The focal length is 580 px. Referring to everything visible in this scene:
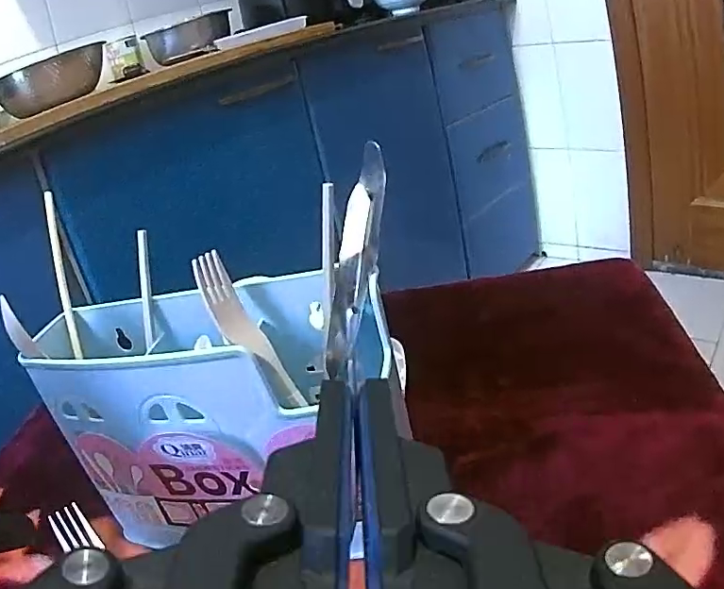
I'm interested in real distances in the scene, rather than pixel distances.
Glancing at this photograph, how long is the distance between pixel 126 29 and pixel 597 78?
1188 mm

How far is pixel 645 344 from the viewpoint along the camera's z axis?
389 millimetres

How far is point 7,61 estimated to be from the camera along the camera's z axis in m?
0.976

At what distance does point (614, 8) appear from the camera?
1208 millimetres

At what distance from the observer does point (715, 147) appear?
4.010ft

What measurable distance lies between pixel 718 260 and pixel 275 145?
1.192m

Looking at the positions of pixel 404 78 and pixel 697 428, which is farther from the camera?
pixel 404 78

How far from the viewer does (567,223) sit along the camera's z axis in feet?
5.358

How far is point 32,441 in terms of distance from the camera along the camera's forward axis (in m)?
0.442

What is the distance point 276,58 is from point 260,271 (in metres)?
0.355

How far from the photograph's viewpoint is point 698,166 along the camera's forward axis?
127.6 cm

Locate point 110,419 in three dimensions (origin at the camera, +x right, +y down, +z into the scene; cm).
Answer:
(-12.4, 6.4, 26.6)

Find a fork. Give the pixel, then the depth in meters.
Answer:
(234, 312), 0.276 meters

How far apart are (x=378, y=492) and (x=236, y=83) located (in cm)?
85.8

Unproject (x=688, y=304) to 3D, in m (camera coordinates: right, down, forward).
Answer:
(0.838, 0.039, 1.323)

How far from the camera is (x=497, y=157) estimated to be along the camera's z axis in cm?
145.8

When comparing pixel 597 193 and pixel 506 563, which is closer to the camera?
pixel 506 563

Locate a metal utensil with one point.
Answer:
[362, 256]

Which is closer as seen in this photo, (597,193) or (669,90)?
(669,90)
